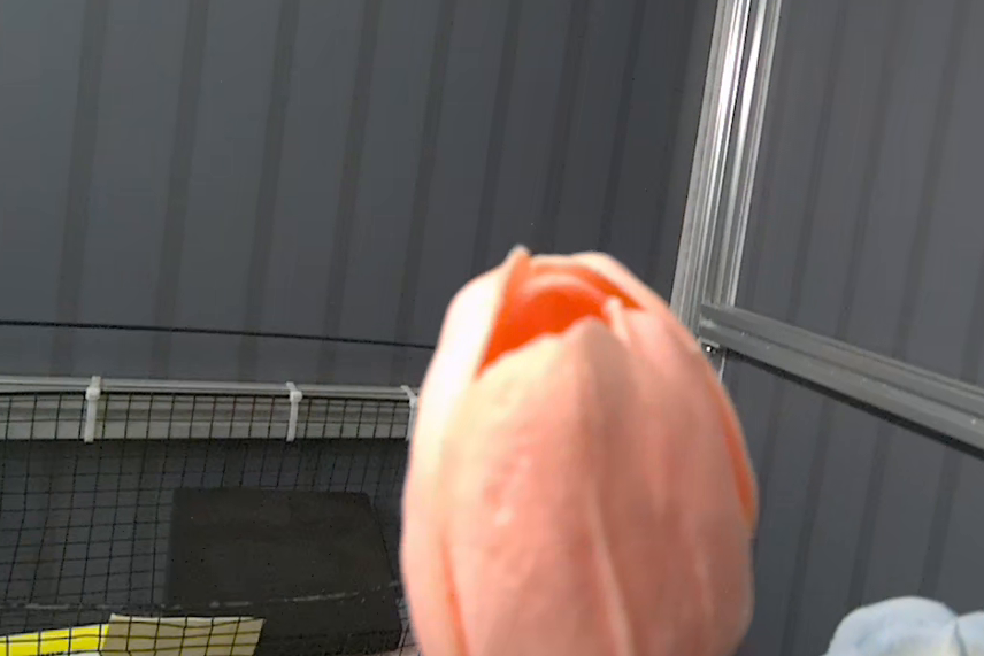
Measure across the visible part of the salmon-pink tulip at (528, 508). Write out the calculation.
Real size: about 3.7 cm
Edges: (403, 502), (754, 521)
Size in pixels = sqrt((754 - 403)^2 + (521 - 502)^2) = 352 px
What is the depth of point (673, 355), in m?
0.08
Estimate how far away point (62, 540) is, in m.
0.51
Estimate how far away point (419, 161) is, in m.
0.61
